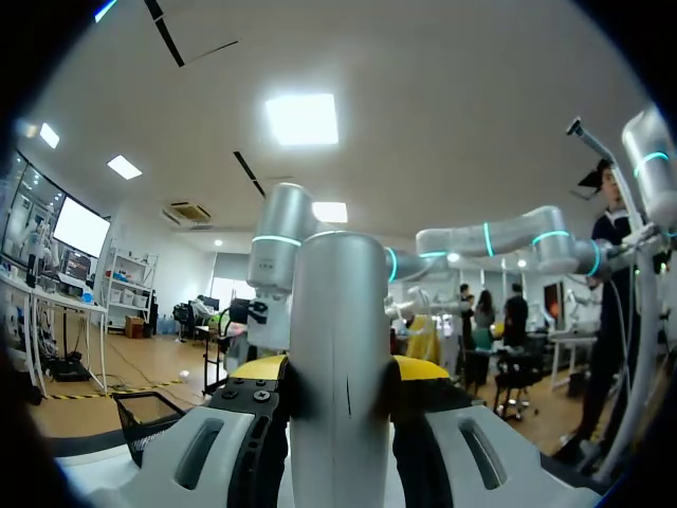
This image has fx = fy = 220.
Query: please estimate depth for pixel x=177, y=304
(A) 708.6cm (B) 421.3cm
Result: (B)
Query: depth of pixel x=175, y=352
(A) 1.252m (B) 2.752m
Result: (B)
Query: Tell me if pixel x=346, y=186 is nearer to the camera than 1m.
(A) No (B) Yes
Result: (A)
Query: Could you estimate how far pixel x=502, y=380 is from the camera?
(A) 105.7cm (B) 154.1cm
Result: (B)
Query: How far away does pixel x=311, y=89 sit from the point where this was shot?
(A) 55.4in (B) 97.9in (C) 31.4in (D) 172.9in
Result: (A)
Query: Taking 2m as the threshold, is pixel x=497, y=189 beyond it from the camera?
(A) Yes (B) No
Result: (A)
